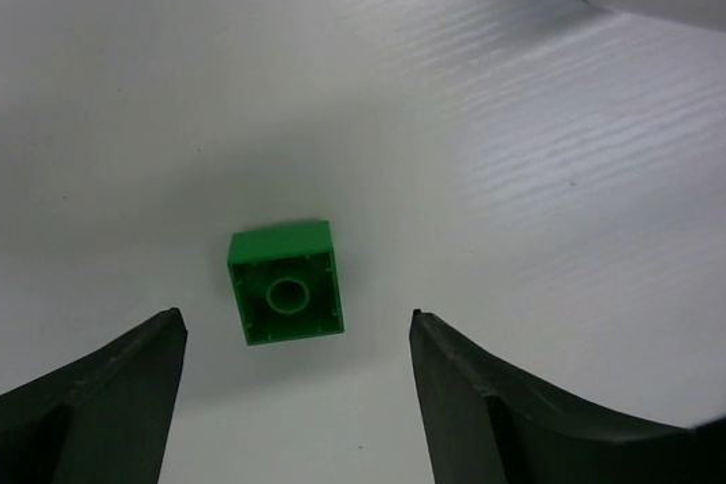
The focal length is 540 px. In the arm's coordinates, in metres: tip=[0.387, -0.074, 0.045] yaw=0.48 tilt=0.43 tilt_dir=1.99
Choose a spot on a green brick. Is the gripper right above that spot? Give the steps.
Green brick: pixel (282, 265)
Going straight down, the gripper lands at: (295, 288)
Offset right in the picture ≈ -0.004 m
Offset up in the picture ≈ 0.007 m
Picture right, in the arm's axes = (cos(yaw), sin(yaw)) = (cos(0.48), sin(0.48)) = (0.887, 0.462)
Picture up, in the arm's axes = (-sin(yaw), cos(yaw)) = (-0.462, 0.887)
Move = offset right × picture right + offset up × picture up = -0.004 × (0.887, 0.462) + 0.007 × (-0.462, 0.887) = (-0.007, 0.004) m
Target = tip + move = (0.387, -0.074) + (-0.007, 0.004) = (0.380, -0.070) m
Distance to move = √((-0.007)² + 0.004²) = 0.008 m
Lined up (within 0.02 m)? 0.008 < 0.02, so yes
